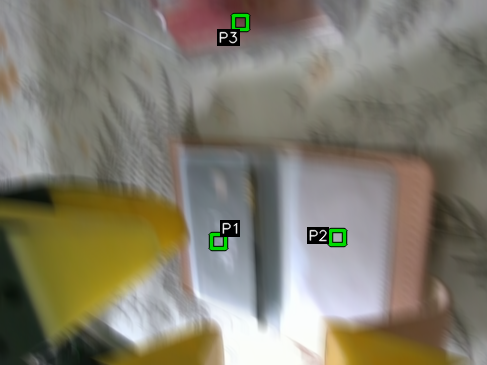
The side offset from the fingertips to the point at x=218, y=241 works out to 2.9 cm to the left.
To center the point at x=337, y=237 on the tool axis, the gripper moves 2.8 cm to the right and 0.1 cm up.
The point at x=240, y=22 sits 12.8 cm from the gripper's fingertips.
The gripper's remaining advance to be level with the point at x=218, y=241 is 9.7 cm.
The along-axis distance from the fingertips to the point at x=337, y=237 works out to 5.6 cm.
